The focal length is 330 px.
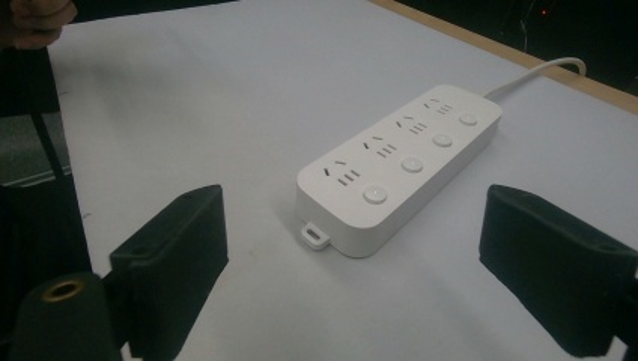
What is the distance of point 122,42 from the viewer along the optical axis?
429mm

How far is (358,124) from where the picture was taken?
317 millimetres

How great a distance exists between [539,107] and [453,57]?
0.132 m

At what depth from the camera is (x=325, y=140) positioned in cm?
29.7

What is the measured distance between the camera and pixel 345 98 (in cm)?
35.1

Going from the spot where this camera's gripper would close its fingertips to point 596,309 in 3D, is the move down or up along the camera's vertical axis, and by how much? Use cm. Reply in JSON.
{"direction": "down", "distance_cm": 1.9}

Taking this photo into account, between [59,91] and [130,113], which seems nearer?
[130,113]

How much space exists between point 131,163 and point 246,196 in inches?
4.04

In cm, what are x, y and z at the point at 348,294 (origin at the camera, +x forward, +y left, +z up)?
(19.2, -1.8, -6.7)

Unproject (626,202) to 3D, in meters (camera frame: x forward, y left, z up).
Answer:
(0.256, -0.243, -0.017)

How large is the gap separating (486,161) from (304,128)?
6.49 inches

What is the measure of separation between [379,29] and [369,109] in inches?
9.21

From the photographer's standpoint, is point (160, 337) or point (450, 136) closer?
point (160, 337)

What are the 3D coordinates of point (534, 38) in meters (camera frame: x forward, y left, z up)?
(1.719, -1.147, 0.752)

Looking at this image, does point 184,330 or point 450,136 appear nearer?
point 184,330

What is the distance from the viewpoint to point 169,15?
0.509 m

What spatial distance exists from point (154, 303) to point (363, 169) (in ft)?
0.579

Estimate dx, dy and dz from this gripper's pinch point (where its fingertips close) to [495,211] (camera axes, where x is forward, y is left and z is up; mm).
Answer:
(-23, -40, -2)

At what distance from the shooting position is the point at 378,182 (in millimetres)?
216

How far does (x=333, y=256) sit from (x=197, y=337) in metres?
0.089

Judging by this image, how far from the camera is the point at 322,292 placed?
0.631 feet

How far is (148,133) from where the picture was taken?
0.294 metres

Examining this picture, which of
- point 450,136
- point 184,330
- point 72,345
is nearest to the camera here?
point 72,345

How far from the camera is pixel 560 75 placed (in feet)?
1.393

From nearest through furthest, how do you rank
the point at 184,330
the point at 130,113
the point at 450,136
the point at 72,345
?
1. the point at 72,345
2. the point at 184,330
3. the point at 450,136
4. the point at 130,113

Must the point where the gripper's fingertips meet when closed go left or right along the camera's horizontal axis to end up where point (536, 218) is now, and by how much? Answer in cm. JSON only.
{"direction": "right", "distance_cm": 4.3}

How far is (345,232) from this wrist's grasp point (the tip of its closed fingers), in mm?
87
